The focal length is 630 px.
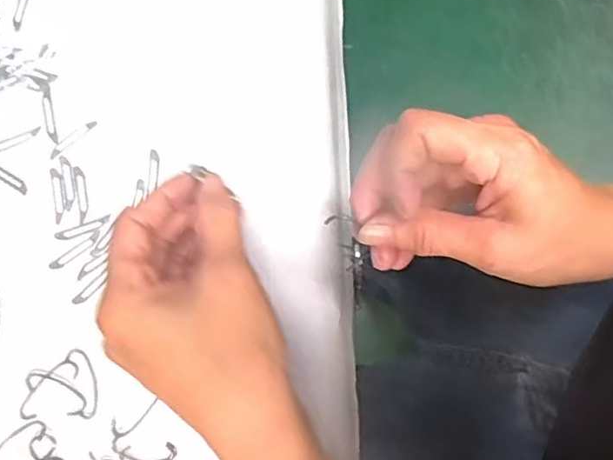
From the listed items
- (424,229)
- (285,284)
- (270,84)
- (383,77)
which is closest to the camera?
(424,229)

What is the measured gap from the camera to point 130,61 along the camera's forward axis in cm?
38.6

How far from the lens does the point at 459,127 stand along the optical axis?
0.244 m

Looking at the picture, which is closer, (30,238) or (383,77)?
(30,238)

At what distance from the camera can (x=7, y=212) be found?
37.8 centimetres

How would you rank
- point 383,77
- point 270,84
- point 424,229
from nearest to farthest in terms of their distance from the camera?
point 424,229
point 270,84
point 383,77

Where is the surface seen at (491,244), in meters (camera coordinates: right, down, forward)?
(0.075, 0.006, 0.251)

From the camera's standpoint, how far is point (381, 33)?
1129 millimetres

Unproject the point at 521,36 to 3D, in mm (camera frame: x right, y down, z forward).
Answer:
(403, -362, 1137)

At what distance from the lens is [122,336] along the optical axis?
0.249m

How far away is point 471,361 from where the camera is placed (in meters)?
0.420

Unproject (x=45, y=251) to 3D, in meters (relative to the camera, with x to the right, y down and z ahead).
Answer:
(-0.148, 0.012, 0.373)

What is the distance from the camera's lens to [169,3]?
15.34 inches

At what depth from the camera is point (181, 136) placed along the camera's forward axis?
1.237 ft

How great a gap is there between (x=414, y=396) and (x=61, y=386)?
0.744 ft

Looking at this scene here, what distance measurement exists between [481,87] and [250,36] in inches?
31.11

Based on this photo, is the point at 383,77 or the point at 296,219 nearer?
the point at 296,219

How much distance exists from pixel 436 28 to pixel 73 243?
92.9 cm

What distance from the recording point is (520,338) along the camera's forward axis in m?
0.391

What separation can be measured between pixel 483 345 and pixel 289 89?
213mm

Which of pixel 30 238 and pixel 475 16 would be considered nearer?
pixel 30 238

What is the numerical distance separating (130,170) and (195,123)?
46 millimetres

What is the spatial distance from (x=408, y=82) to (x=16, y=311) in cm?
86.0
